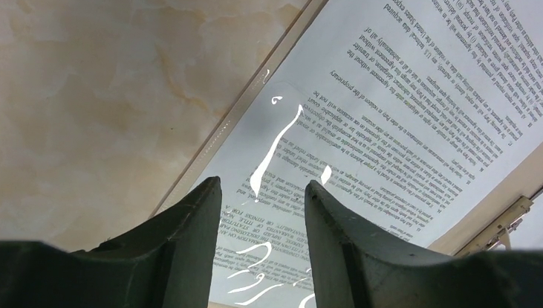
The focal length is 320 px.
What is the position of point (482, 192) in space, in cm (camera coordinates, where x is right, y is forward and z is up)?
(16.0, 25.1, -2.9)

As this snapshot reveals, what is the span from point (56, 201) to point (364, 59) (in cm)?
16.6

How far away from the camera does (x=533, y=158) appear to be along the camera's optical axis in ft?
0.813

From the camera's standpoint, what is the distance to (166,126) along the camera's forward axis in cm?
14.9

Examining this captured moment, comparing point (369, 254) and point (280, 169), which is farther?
point (280, 169)

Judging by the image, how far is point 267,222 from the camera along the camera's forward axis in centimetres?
20.1

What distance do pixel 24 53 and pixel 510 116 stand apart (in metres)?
0.269

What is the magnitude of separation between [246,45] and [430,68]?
0.339 feet

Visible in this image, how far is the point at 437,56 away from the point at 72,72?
0.176 m

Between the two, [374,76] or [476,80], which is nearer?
[374,76]

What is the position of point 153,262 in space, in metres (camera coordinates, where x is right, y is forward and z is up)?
(-0.023, 0.061, -0.021)

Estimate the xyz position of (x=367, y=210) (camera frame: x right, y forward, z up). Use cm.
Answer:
(6.5, 22.4, -3.8)

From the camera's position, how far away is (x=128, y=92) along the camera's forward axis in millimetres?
136

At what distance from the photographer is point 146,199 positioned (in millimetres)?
166

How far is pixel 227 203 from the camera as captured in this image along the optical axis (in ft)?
0.604

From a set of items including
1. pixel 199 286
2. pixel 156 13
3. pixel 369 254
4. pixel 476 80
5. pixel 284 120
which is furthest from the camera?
pixel 476 80

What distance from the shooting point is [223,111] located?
0.154m

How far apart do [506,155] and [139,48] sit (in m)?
0.250

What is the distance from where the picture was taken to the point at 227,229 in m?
0.194

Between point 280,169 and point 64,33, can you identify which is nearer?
point 64,33

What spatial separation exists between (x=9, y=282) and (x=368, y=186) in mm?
200

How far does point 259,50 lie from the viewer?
143 millimetres

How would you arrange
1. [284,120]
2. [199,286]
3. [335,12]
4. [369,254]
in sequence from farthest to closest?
[284,120]
[335,12]
[199,286]
[369,254]
